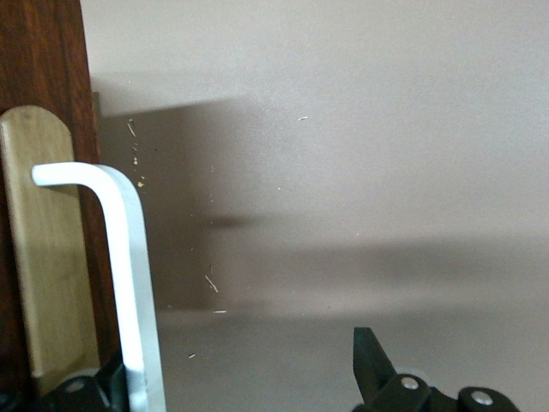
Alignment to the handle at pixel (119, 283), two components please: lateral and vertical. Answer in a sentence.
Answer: The lateral and vertical move bringing the gripper in line with the handle at pixel (119, 283) is 0.044 m to the left and 0.041 m up.
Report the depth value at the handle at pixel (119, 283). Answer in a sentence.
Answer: Along the camera's viewing axis, the handle at pixel (119, 283) is 0.114 m out.
